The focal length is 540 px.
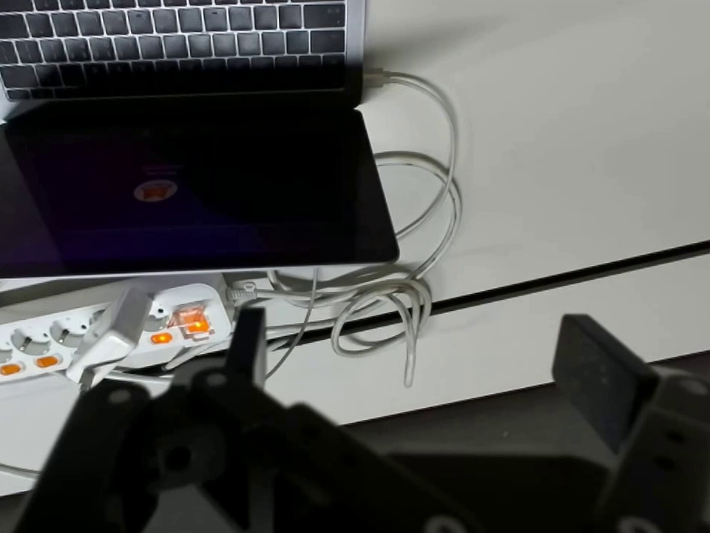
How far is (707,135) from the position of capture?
0.528 meters

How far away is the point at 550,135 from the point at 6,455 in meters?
0.755

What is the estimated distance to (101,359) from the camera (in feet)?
1.560

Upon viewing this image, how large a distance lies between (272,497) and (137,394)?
1.32 inches

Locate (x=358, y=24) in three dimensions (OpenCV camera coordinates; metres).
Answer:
(0.002, -0.188, 0.423)

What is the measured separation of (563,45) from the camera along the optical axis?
463mm

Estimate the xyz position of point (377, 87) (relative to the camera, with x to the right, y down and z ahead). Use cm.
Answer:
(1.8, -14.9, 45.5)

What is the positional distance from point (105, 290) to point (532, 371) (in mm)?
509

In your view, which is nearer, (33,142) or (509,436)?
(33,142)

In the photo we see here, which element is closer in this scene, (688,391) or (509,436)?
(688,391)

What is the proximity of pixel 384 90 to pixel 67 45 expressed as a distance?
0.835ft

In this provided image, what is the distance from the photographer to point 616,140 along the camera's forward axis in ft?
1.704

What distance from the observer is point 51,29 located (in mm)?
398

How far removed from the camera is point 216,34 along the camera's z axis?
41.4 centimetres

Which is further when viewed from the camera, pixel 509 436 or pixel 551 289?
pixel 509 436

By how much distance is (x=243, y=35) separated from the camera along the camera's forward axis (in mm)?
417

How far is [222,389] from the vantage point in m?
0.110
